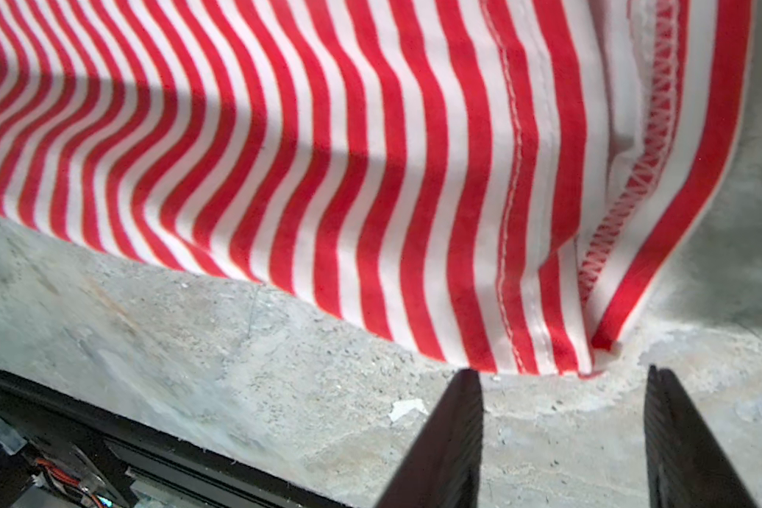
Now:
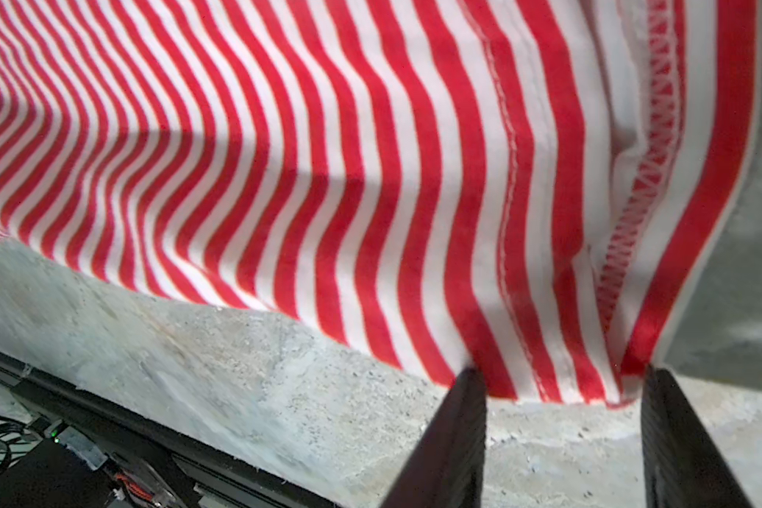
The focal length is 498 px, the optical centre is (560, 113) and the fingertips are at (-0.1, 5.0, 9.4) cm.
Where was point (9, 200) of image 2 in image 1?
out of view
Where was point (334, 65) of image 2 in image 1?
[346, 54]
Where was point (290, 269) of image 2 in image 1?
[288, 242]
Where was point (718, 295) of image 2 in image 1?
[694, 280]
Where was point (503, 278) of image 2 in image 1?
[503, 258]
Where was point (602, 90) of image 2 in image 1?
[605, 99]
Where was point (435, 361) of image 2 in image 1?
[428, 336]
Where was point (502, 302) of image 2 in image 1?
[497, 282]
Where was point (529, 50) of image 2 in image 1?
[542, 60]
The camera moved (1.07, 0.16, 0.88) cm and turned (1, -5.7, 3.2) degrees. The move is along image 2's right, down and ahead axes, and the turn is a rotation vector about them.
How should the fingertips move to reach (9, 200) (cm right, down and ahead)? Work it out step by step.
Match in image 1: out of view, so can't triangulate
Depth: about 16.6 cm
Right of the camera: about -18.5 cm
Down from the camera: about 2.7 cm
From the fingertips = (right, down, depth) - fingertips = (-18.5, 2.7, 16.6) - (-0.1, 5.0, 9.4) = (-18.4, -2.3, 7.2) cm
Would the fingertips close on that exact spot? no
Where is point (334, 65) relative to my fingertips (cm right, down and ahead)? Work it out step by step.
Match in image 1: (346, 54)
Lens distortion: small
With the camera's turn undone = (346, 54) rotated by (-1, 5.7, -3.2) degrees = (400, 75)
Shift in x = 400 - 334 = 66 px
Pixels from centre = 400 - 560 = -160 px
Depth = (focal length * move right - pixels from centre * move ahead) / shift = (498 * 1.07 - (-160) * 0.88) / 66 = (532.86 - (-140.8)) / 66 = 673.66 / 66 = 10.2 cm
Right of the camera = (x - centre x) * depth / focal length = (334 - 560) * 10.2 / 498 = -4.6 cm
Down from the camera = (y - centre y) * depth / focal length = (65 - 113) * 10.2 / 498 = -1.0 cm
From the fingertips = (right, down, depth) - fingertips = (-4.6, -1.0, 10.2) - (-0.1, 5.0, 9.4) = (-4.5, -6.0, 0.8) cm
Would the fingertips close on that exact spot? no
